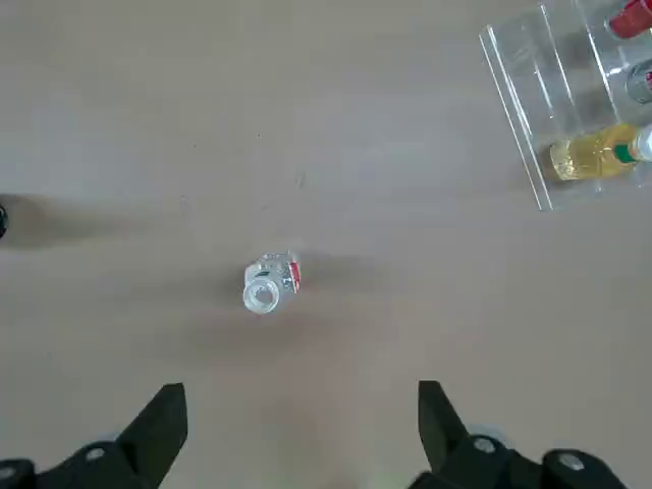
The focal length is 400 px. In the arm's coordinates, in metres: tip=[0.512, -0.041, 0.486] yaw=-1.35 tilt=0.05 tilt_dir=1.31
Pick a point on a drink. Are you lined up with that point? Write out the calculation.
Drink: pixel (267, 285)
Spot straight below the gripper: (336, 251)
Offset right in the image ≈ -0.072 m
Offset up in the image ≈ -0.017 m
Image right, in the arm's axes = (cos(yaw), sin(yaw)) = (cos(-1.35), sin(-1.35)) = (0.219, -0.976)
Image up, in the arm's axes = (-sin(yaw), cos(yaw)) = (0.976, 0.219)
Move = offset right · image right + offset up · image up = -0.072 · (0.219, -0.976) + (-0.017) · (0.976, 0.219) = (-0.032, 0.067) m
New position = tip + move = (0.512, -0.041) + (-0.032, 0.067) = (0.480, 0.026) m
Distance to move = √((-0.032)² + 0.067²) = 0.074 m
Lined up (within 0.02 m)? 0.074 ≥ 0.02, so no
